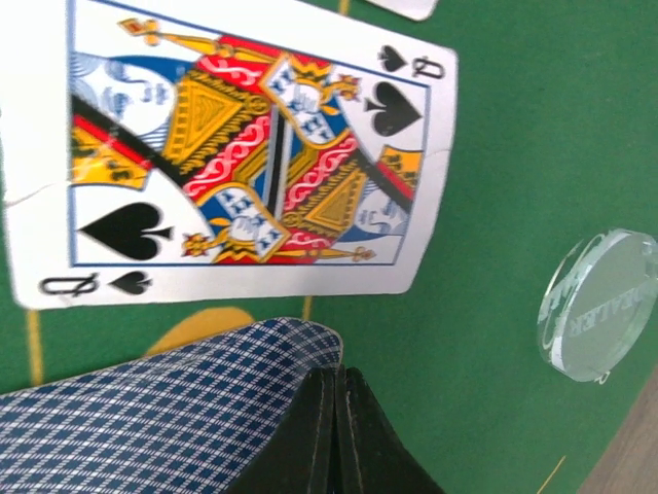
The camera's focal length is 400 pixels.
[INFO] true distance the point at (49, 419) to the point at (492, 429): 0.144 metres
[INFO] depth margin the point at (613, 69) over the point at (49, 419): 0.049 metres
[INFO] the point at (232, 206) depth from viewpoint: 0.076 metres
[INFO] the point at (184, 128) distance from viewpoint: 0.069 metres
